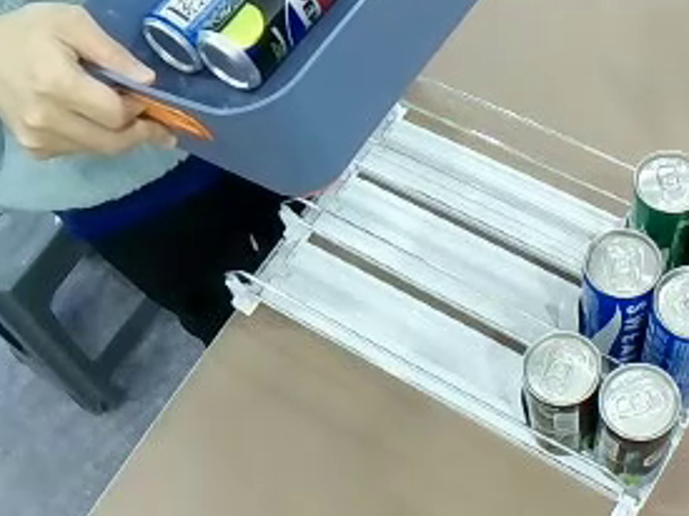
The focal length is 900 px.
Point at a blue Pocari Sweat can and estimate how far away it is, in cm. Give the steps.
Pixel: (622, 266)
Edge pixels: (581, 285), (650, 302)
Size in the image = √((650 - 581)² + (302 - 285)²) = 71 px
Real size ≈ 4.6 cm
Distance from the camera = focal length × real size / size in the image = 900 × 4.6 / 71 = 58.3 cm
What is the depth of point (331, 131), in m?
0.531
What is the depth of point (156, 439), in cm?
73.0
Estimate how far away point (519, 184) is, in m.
0.770
